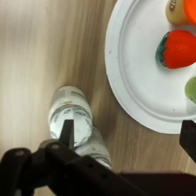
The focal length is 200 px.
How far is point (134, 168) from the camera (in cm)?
30.4
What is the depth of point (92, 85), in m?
0.262
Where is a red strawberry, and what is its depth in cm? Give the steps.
Position in the image: (179, 49)
Edges: (181, 67), (188, 31)
Apparent span = sqrt((188 - 181)^2 + (67 - 31)^2) = 37 px
True span: about 3.9 cm
Distance = focal length * true span / apparent span = 200 * 3.9 / 37 = 21.1 cm
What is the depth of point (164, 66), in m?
0.266
